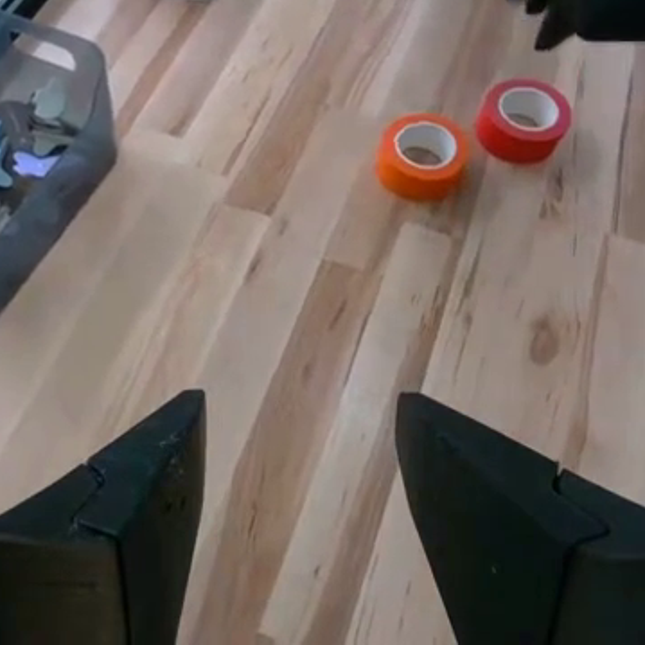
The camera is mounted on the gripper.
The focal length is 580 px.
- To get farther from the red tape roll at (523, 117), which way should the gripper slide sideways in the camera's view, right or left?
= left
- If the red tape roll at (523, 117) were slid straight toward the orange tape roll at (423, 151), would it move left or right across the image?
= left
- Which way, left or right, should a helper shove the orange tape roll at (423, 151), as seen by the camera, so the gap between it and the gripper grows?
= right
